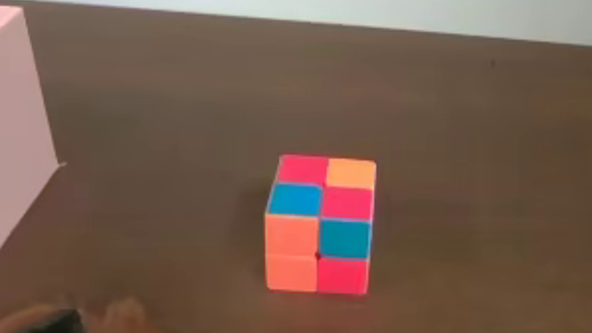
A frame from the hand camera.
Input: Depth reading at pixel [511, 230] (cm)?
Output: Approximately 37.3 centimetres.
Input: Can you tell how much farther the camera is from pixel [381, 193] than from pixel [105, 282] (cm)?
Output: Pixel [381, 193] is farther by 5.8 centimetres.
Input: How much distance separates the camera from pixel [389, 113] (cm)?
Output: 48.1 centimetres or so.
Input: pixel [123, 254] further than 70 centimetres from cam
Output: no
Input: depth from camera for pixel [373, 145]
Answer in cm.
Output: Depth: 44.5 centimetres.
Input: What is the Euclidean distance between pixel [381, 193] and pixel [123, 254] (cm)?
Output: They're about 15.1 centimetres apart.
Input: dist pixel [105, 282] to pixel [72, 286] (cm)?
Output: About 1.5 centimetres apart.
